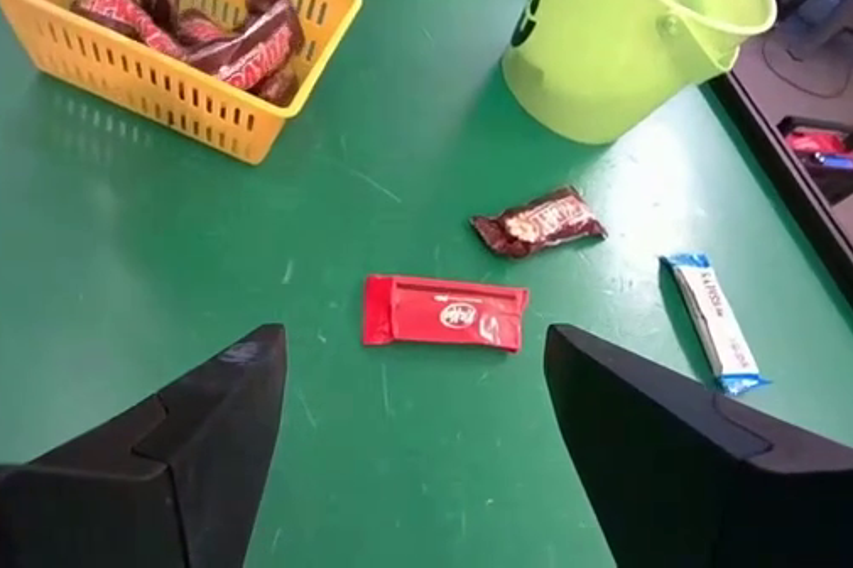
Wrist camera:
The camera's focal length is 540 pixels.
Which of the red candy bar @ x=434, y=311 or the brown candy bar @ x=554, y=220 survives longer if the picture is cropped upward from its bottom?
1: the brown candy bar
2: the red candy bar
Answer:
1
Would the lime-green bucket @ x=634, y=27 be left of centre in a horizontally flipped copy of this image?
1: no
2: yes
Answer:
2
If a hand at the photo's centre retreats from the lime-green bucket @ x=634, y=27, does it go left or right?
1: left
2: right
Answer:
1
